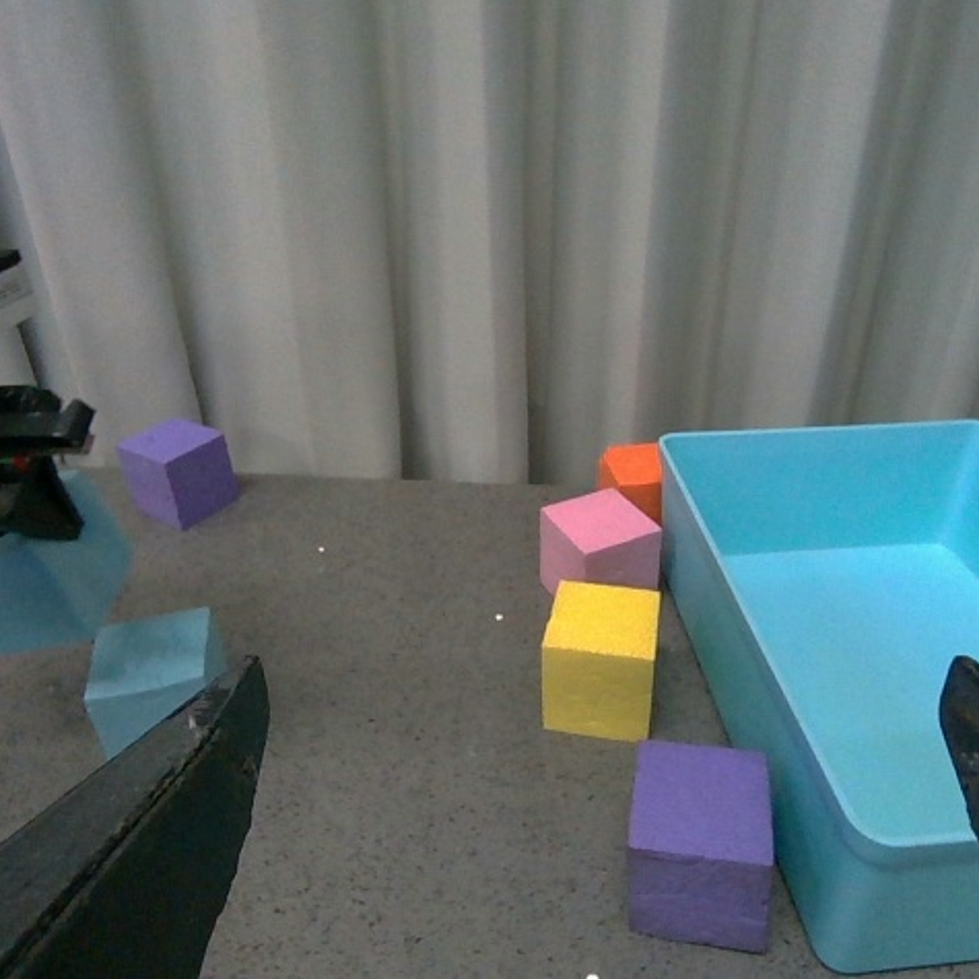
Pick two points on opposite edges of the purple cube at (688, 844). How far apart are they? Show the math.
Actual size ~ 5.7 cm
Edge pixels: (628, 840), (772, 851)
Size in pixels = sqrt((772 - 628)**2 + (851 - 840)**2) = 144 px
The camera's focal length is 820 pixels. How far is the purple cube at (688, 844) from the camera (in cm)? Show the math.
Distance = focal length * actual size / size in pixels = 820 * 5.7 / 144 = 32.5 cm
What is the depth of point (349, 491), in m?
0.689
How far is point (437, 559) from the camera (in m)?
0.602
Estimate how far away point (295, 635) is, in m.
0.530
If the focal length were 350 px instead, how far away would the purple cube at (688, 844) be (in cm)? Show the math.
Distance = focal length * actual size / size in pixels = 350 * 5.7 / 144 = 13.9 cm
